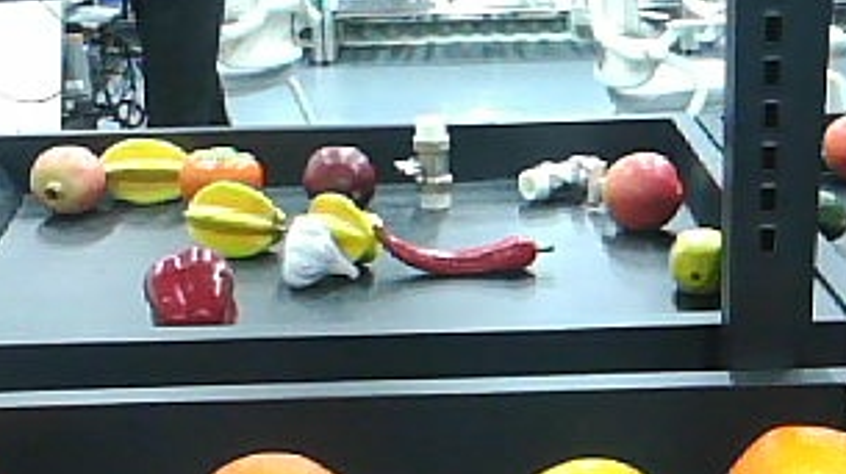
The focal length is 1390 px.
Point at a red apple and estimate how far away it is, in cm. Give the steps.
Location: (644, 187)
Edge pixels: (603, 191), (683, 191)
Span in the image = 683 - 603 = 80 px
True span ≈ 8.0 cm
Distance from the camera = focal length × true span / span in the image = 1390 × 8.0 / 80 = 139.0 cm
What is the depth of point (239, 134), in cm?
160.7
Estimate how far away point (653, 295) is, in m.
1.233
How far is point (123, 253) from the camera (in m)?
1.408
